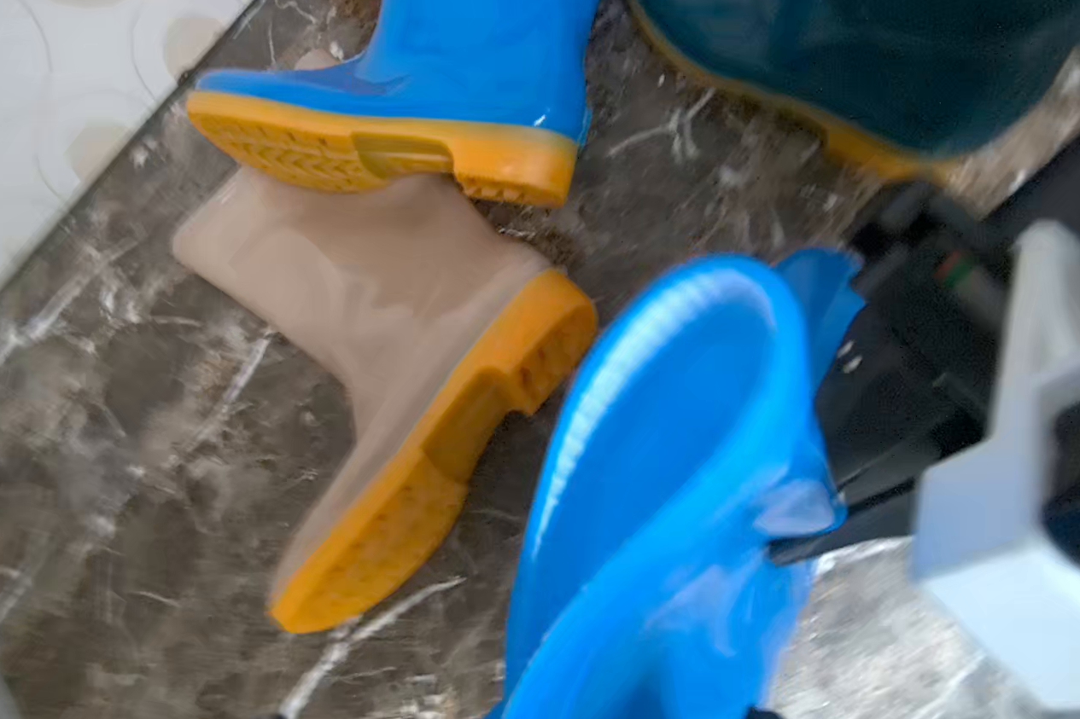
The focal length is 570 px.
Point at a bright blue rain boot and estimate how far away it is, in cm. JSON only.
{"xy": [463, 91], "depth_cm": 31.0}
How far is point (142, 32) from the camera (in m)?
0.45
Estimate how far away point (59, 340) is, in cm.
44.6
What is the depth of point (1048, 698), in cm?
8.4
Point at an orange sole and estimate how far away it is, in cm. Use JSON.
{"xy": [382, 539], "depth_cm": 29.3}
